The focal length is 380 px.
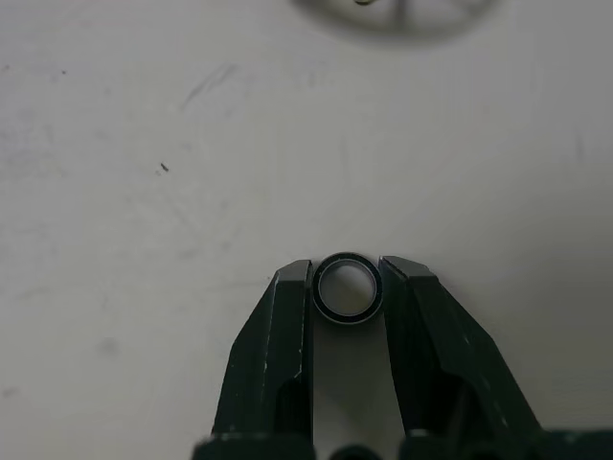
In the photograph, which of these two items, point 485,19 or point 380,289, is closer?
point 380,289

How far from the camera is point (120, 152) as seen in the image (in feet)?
0.405

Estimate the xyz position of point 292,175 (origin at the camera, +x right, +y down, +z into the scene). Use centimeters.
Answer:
(-0.3, -1.7, 11.8)

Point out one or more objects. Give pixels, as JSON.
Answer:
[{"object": "small black-rimmed ring", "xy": [346, 286]}, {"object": "rotor", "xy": [402, 11]}]

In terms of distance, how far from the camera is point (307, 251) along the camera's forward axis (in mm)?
111

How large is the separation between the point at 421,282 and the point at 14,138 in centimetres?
13.8

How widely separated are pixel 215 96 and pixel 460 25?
0.291 feet

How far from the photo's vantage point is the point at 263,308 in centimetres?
7.7

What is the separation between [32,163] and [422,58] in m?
0.136

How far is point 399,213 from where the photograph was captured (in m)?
0.114

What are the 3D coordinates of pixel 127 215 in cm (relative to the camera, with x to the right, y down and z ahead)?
(-5.4, -0.5, 11.7)

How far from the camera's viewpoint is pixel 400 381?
0.272ft

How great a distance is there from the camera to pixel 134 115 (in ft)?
0.417

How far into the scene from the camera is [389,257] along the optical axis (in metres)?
0.096

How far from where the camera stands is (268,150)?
0.396 ft

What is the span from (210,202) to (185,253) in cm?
1.7
